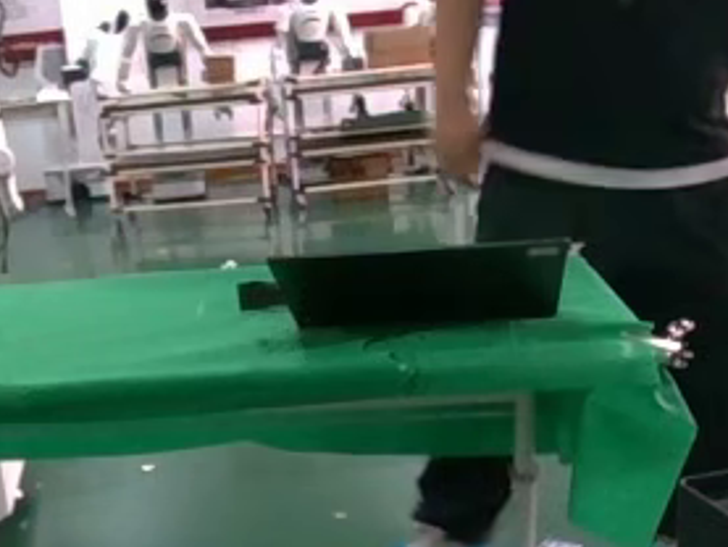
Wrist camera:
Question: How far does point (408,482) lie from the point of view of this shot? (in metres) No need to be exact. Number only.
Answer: 2.67

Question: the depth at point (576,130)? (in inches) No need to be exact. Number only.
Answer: 60

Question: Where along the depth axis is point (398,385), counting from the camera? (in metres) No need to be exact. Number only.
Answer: 1.15

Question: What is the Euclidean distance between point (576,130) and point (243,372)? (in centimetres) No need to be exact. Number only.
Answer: 65

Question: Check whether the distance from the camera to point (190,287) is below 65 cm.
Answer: No

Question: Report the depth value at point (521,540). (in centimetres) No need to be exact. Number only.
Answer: 149

